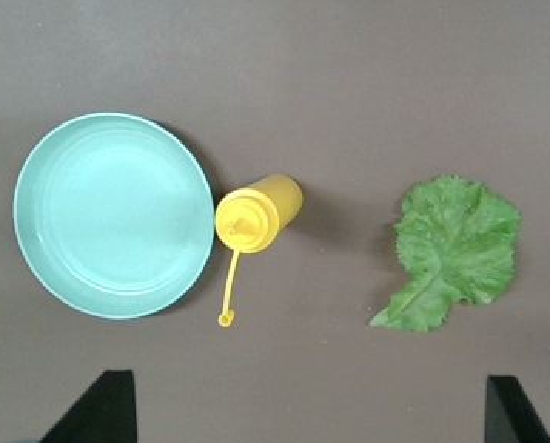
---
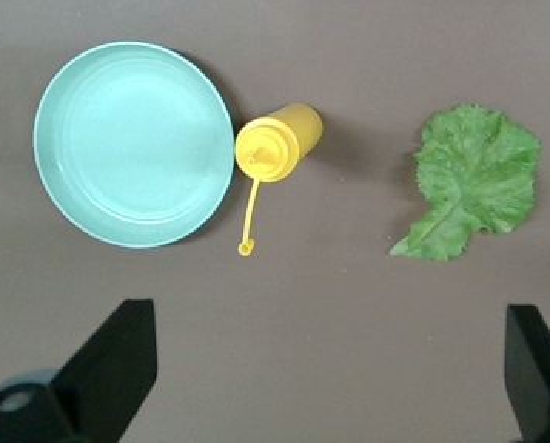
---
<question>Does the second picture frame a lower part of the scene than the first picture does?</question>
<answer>Yes.</answer>
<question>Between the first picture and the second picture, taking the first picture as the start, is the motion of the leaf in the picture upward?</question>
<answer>Yes.</answer>
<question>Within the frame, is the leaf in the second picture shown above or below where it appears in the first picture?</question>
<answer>Above.</answer>
